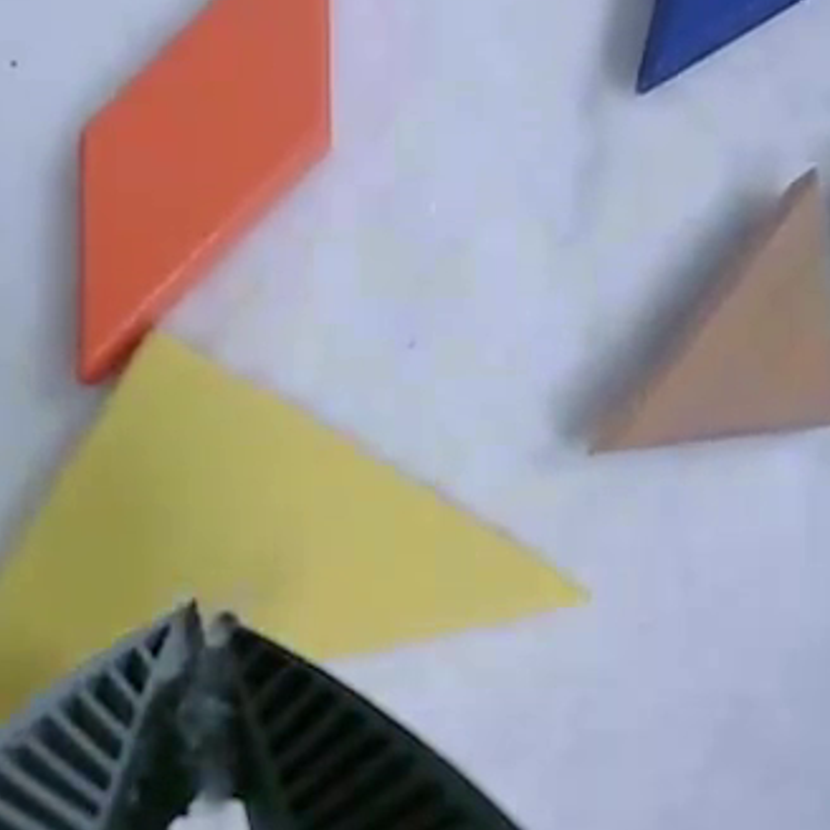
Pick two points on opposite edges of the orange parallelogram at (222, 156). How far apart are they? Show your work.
Physical size ≈ 2.6 cm
Edges: (135, 73), (272, 205)
Size in pixels = √((272 − 135)² + (205 − 73)²) = 190 px
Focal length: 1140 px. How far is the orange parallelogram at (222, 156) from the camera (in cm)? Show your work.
Distance = focal length × physical size / size in pixels = 1140 × 2.6 / 190 = 15.6 cm
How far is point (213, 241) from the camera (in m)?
0.151
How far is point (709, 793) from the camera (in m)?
0.151
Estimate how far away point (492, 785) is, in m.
0.152
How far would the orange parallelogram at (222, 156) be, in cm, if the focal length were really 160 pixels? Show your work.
Distance = focal length × physical size / size in pixels = 160 × 2.6 / 190 = 2.2 cm
